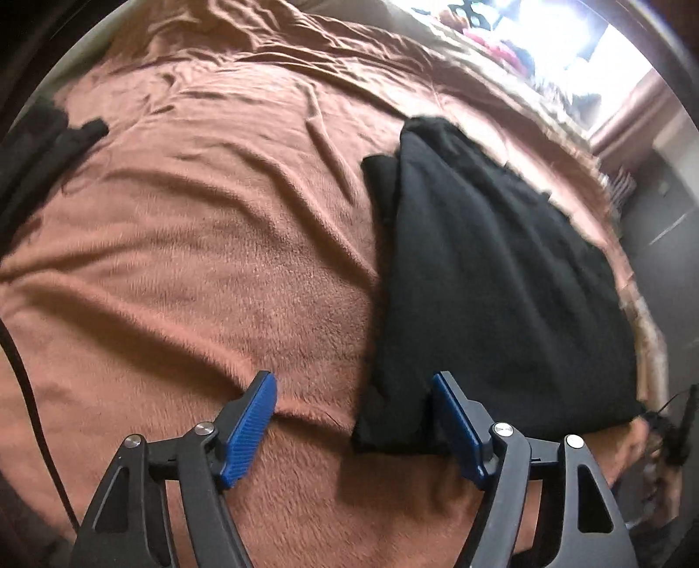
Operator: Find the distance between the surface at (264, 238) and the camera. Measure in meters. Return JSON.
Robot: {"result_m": 0.154}
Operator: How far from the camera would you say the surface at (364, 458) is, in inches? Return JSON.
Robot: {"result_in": 4.5}
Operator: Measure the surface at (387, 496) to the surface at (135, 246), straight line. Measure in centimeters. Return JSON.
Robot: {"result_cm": 19.8}
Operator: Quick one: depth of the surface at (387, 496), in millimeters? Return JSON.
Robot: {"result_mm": 109}
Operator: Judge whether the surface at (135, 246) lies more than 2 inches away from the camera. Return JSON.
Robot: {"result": true}
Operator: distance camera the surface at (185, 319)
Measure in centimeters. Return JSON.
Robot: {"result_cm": 11.4}
